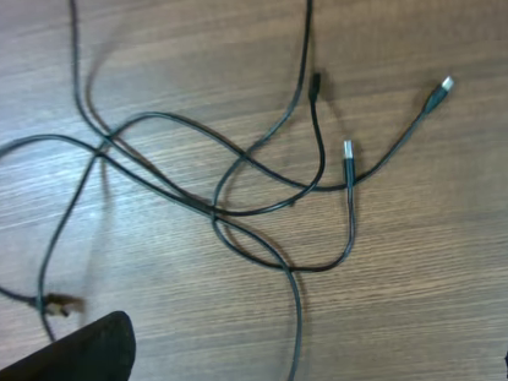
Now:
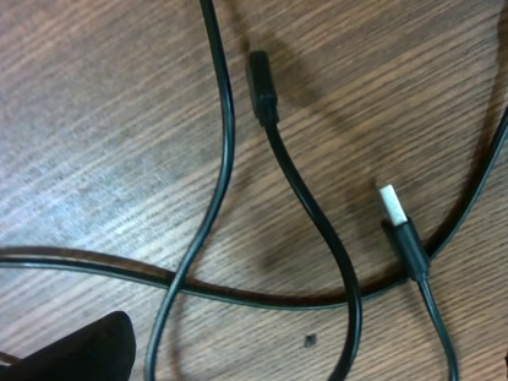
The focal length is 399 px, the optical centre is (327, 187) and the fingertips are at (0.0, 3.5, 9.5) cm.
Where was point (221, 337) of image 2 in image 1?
[252, 189]
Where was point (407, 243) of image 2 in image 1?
[348, 167]
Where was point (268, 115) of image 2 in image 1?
[313, 97]
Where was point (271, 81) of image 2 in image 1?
[319, 85]
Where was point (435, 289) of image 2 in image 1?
[355, 198]
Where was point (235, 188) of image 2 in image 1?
[286, 124]
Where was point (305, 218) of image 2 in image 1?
[310, 147]
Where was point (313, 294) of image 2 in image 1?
[302, 183]
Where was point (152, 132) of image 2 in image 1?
[260, 89]
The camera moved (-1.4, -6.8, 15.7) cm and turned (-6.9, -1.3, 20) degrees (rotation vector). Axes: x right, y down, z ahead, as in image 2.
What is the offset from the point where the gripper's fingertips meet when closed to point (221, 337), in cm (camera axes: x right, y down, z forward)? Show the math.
In image 1: (252, 189)
Lens distortion: small
Corrected for the turn = (252, 189) rotated by (6.9, 1.3, -20) degrees = (258, 166)
Parallax in y = 166 − 337 = -171 px
Pixels from centre = 166 − 187 = -21 px
Depth = (focal length × move down − pixels from centre × move ahead) ÷ parallax = (399 × (-6.8) − (-21) × 15.7) ÷ (-171) = (-2713.2 − (-329.7)) ÷ (-171) = -2383.5 ÷ (-171) = 13.9 cm
Right of the camera = (x − centre x) × depth ÷ focal length = (221 − 327) × 13.9 ÷ 399 = -3.7 cm
Down from the camera = (y − centre y) × depth ÷ focal length = (337 − 187) × 13.9 ÷ 399 = 5.2 cm
Offset = (right, down, depth) − fingertips = (-3.7, 5.2, 13.9) − (0.0, 3.5, 9.5) = (-3.7, 1.7, 4.4) cm
Between the fingers? no
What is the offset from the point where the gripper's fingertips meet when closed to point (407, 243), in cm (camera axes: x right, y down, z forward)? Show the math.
In image 1: (348, 167)
Lens distortion: small
Corrected for the turn = (348, 167) rotated by (6.9, 1.3, -20) degrees = (341, 112)
Parallax in y = 112 − 243 = -131 px
Pixels from centre = 112 − 187 = -75 px
Depth = (focal length × move down − pixels from centre × move ahead) ÷ parallax = (399 × (-6.8) − (-75) × 15.7) ÷ (-131) = (-2713.2 − (-1177.5)) ÷ (-131) = -1535.7 ÷ (-131) = 11.7 cm
Right of the camera = (x − centre x) × depth ÷ focal length = (407 − 327) × 11.7 ÷ 399 = 2.3 cm
Down from the camera = (y − centre y) × depth ÷ focal length = (243 − 187) × 11.7 ÷ 399 = 1.6 cm
Offset = (right, down, depth) − fingertips = (2.3, 1.6, 11.7) − (0.0, 3.5, 9.5) = (2.3, -1.9, 2.2) cm
Between the fingers? no
